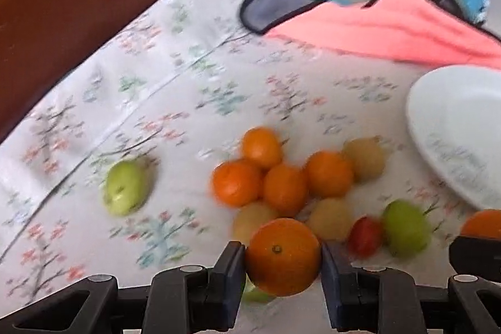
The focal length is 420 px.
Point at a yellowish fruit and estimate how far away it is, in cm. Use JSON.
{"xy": [330, 219], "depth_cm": 23.7}
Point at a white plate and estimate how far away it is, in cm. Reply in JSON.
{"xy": [493, 135], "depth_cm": 33.2}
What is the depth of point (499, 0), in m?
1.444
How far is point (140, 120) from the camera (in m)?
0.309
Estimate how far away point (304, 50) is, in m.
0.398
